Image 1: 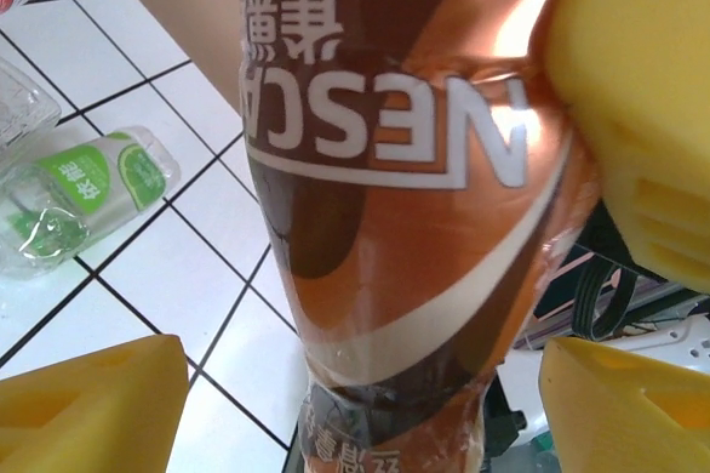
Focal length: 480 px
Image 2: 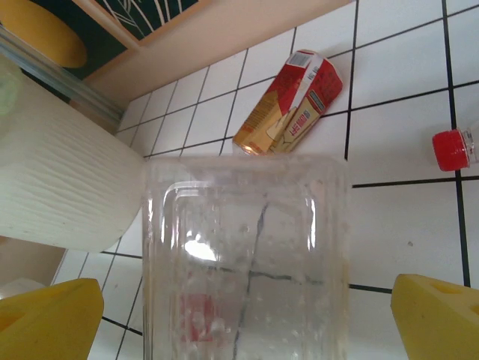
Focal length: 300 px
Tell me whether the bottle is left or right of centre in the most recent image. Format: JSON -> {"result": "right"}
